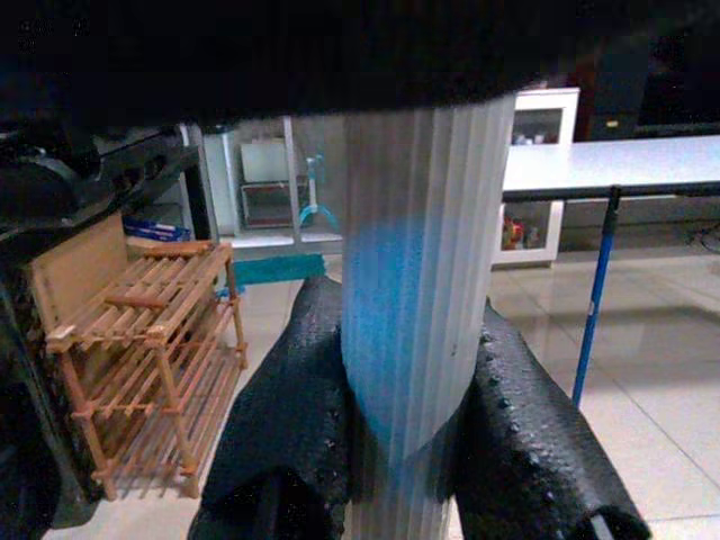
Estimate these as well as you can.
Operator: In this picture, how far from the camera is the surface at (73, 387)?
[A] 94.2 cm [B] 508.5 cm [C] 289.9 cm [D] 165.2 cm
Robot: A
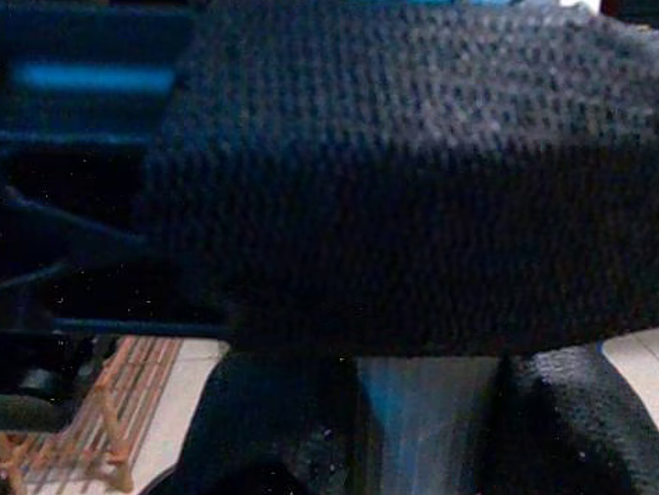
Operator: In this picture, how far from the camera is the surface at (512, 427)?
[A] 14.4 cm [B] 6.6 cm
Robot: B
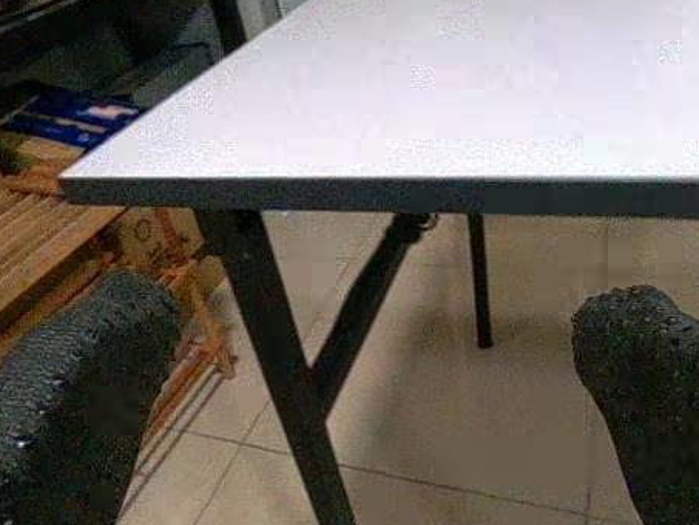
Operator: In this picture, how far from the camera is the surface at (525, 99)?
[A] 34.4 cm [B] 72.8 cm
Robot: A
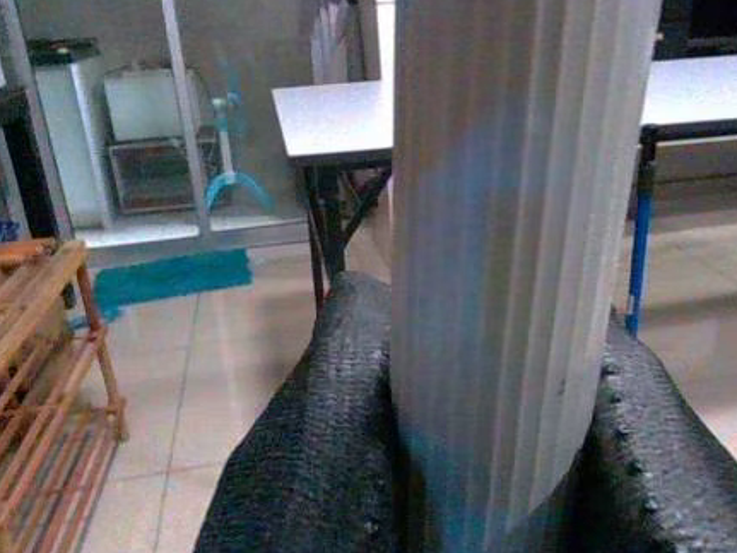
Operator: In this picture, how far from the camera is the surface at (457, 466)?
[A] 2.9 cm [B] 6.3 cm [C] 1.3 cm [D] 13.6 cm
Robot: B
